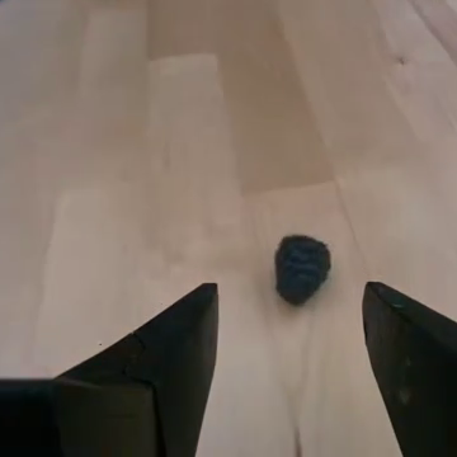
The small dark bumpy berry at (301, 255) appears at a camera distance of 15.6 cm.
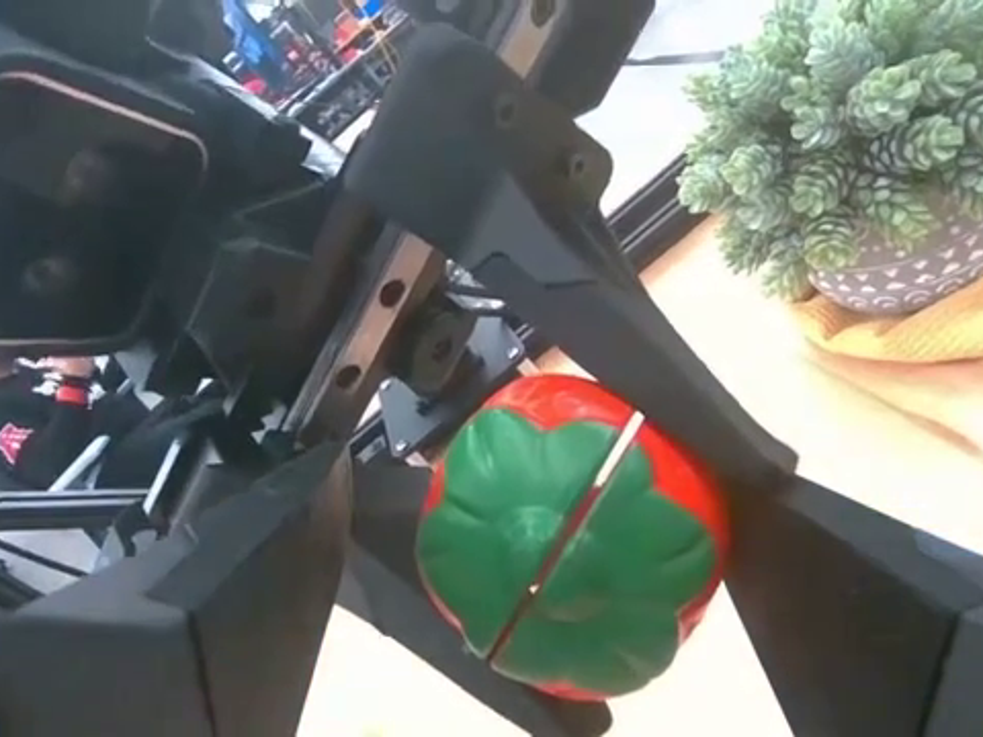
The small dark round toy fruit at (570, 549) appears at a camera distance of 8.1 cm.
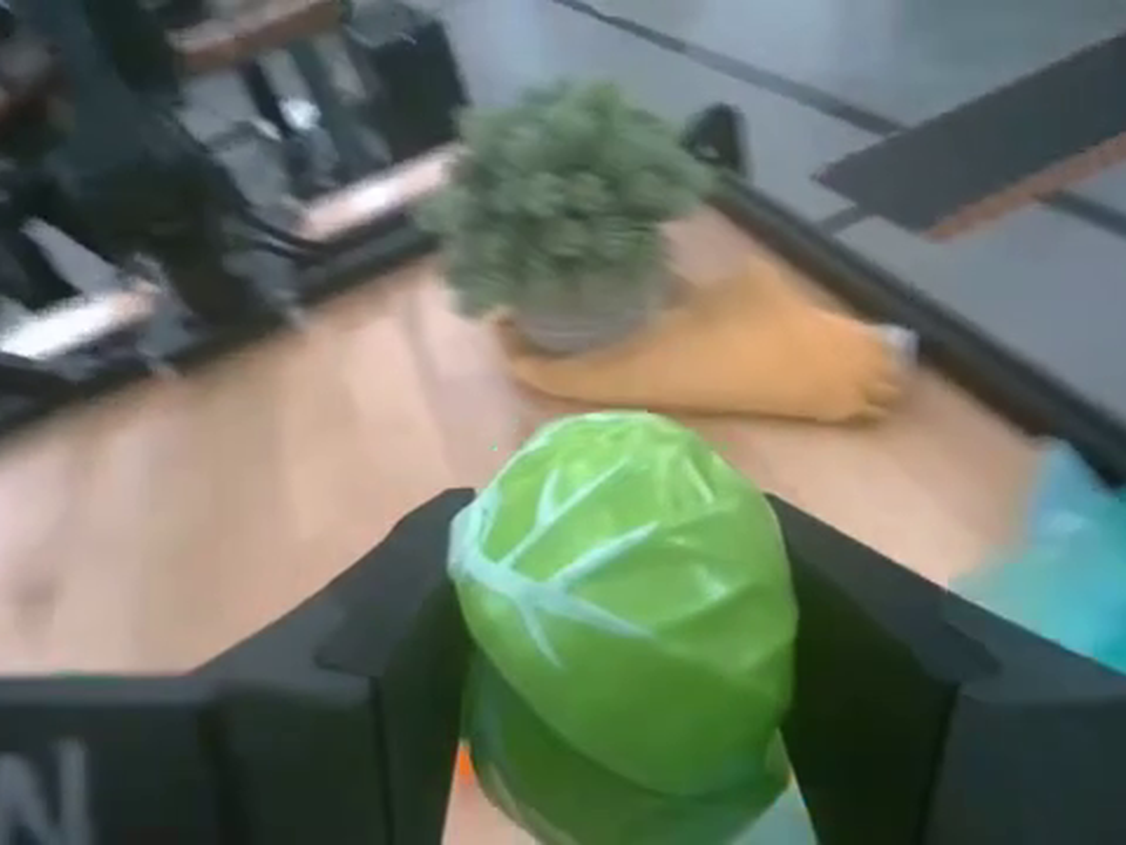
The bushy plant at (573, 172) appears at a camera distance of 36.3 cm.
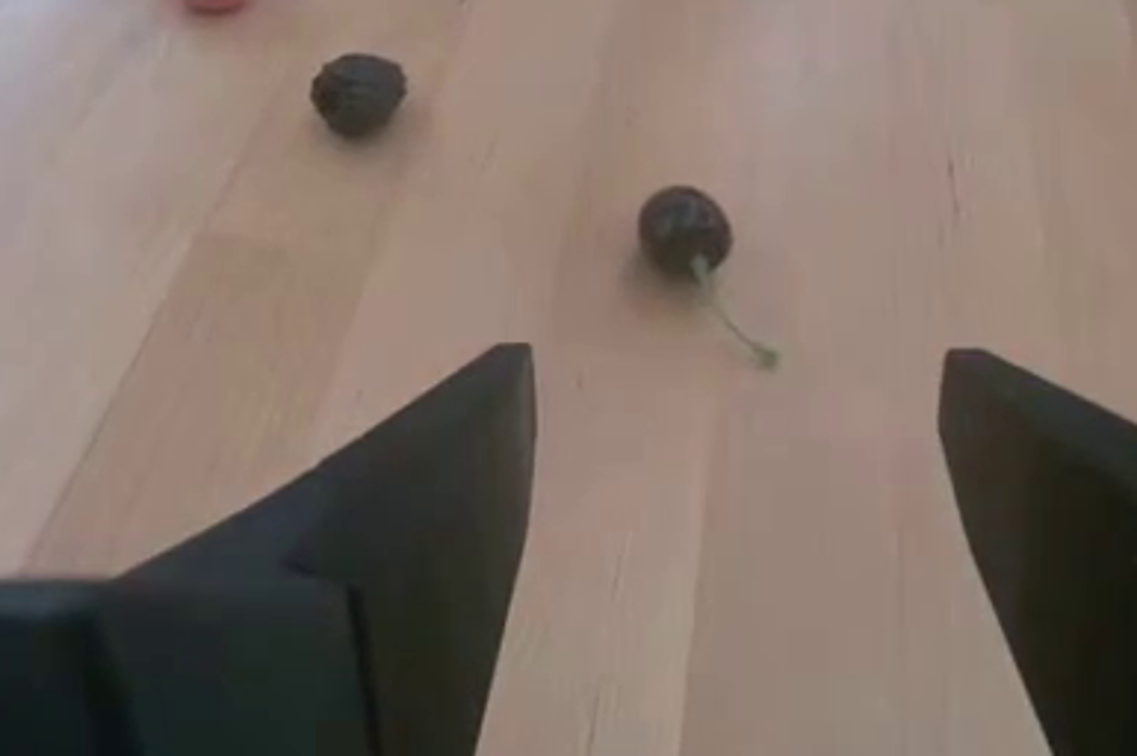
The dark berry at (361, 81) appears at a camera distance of 26.9 cm.
